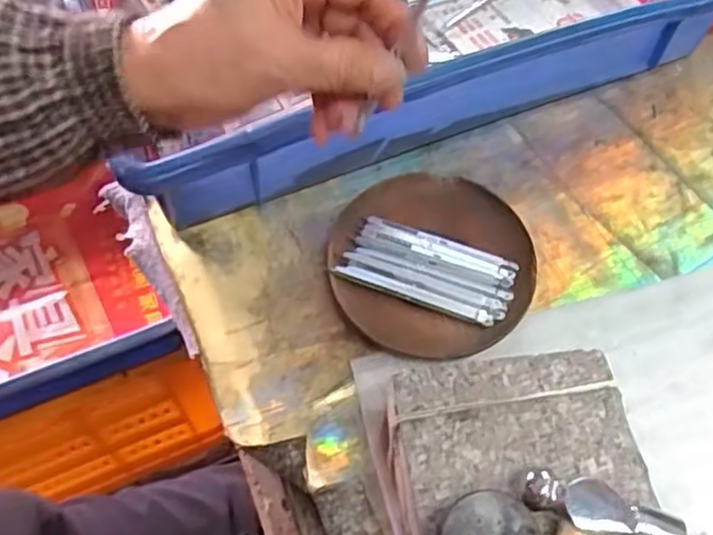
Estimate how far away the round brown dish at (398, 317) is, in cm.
40.2
